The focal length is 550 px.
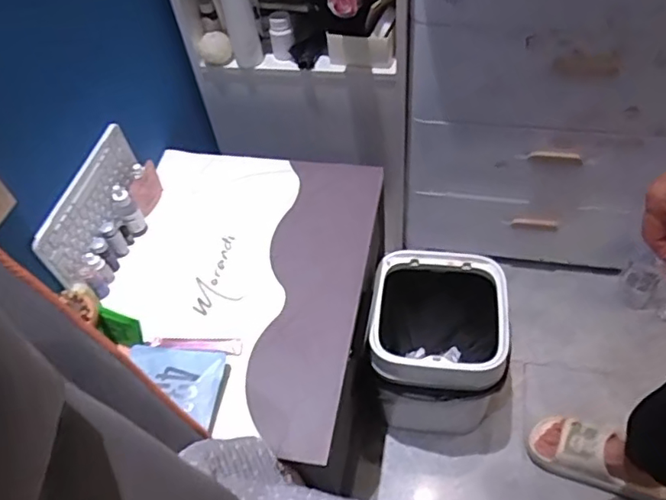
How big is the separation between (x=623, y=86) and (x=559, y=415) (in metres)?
0.61

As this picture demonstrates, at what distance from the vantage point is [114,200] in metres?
0.84

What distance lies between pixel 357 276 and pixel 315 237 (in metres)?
0.10

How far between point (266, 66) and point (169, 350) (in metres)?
0.54

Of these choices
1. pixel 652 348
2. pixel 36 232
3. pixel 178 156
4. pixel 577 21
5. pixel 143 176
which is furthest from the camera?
pixel 652 348

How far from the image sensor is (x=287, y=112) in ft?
3.60

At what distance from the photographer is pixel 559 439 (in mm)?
1019

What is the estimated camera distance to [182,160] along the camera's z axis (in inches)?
38.68

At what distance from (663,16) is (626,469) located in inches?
28.94

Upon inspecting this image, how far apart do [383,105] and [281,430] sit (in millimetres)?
627

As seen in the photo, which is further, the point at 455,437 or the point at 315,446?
the point at 455,437

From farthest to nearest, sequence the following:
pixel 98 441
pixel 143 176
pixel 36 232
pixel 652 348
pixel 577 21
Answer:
pixel 652 348 → pixel 143 176 → pixel 577 21 → pixel 36 232 → pixel 98 441

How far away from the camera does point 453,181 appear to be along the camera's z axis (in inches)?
44.90

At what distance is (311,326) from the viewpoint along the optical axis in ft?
2.52

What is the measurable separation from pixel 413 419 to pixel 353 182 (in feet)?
1.61

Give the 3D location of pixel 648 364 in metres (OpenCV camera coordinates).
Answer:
(0.637, 0.231, 1.114)

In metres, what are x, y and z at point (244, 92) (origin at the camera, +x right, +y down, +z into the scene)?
(-0.170, -0.299, 1.050)

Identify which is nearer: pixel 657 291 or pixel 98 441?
pixel 98 441

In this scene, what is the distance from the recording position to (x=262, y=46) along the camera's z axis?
1.04m

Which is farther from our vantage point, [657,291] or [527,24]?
[657,291]

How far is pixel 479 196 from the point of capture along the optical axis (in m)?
1.16

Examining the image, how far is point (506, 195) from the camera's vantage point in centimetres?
113.4

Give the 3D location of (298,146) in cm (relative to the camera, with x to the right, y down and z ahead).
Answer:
(-7.5, -22.3, 118.5)
